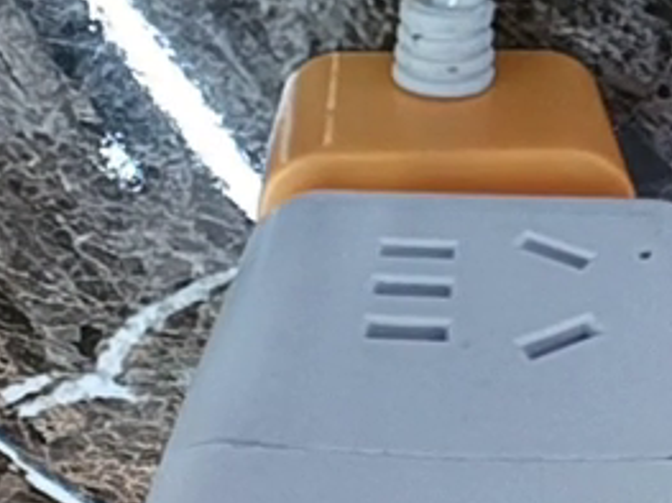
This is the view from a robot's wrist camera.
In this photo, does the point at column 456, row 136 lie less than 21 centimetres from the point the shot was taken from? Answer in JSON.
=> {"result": true}
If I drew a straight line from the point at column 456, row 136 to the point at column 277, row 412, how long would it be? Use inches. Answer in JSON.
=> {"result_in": 1.9}
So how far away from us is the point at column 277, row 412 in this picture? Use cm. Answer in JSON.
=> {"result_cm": 7.4}
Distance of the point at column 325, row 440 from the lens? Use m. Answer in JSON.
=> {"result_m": 0.071}
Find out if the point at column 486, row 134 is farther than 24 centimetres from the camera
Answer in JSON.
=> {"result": false}
